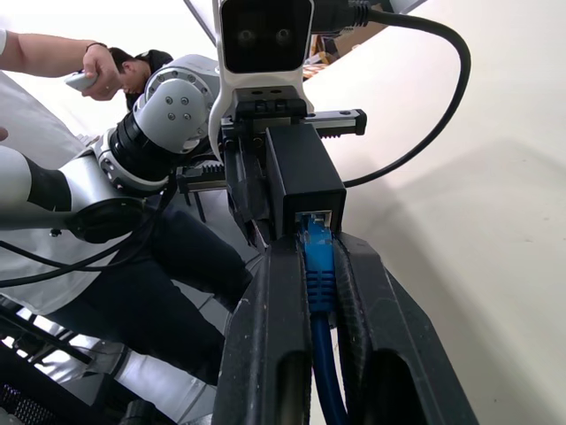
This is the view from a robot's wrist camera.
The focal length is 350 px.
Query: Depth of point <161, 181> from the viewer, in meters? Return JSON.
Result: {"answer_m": 0.307}
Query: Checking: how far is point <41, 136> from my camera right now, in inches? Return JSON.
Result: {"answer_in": 28.3}
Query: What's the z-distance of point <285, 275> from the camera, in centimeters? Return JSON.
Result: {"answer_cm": 7.1}
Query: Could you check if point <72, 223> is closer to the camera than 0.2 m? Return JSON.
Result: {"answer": false}
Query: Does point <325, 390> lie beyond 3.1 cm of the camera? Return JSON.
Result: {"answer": true}
